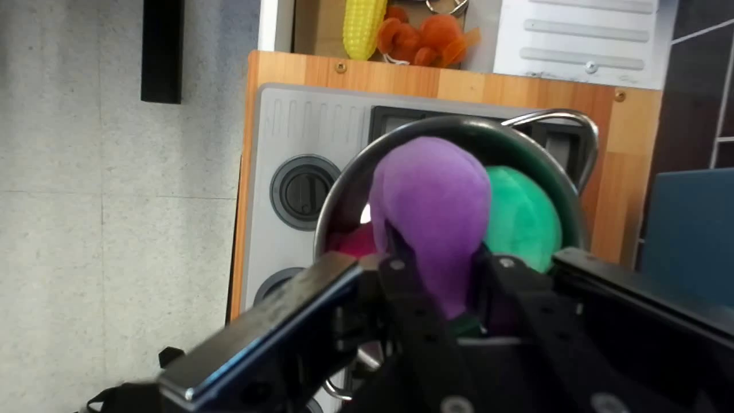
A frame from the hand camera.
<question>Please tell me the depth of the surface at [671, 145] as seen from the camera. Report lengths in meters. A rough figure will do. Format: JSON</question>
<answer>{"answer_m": 0.26}</answer>
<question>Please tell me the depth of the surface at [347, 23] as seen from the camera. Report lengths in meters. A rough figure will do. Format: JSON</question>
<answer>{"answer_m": 0.34}</answer>
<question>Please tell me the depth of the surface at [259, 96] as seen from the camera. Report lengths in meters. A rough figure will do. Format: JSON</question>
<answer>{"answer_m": 0.27}</answer>
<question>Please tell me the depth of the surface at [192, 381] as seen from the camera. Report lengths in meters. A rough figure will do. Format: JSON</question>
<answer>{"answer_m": 0.08}</answer>
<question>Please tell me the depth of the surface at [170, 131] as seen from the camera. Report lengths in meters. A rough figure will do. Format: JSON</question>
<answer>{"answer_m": 0.82}</answer>
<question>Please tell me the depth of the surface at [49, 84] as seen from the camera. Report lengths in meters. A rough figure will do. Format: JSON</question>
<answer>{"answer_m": 0.81}</answer>
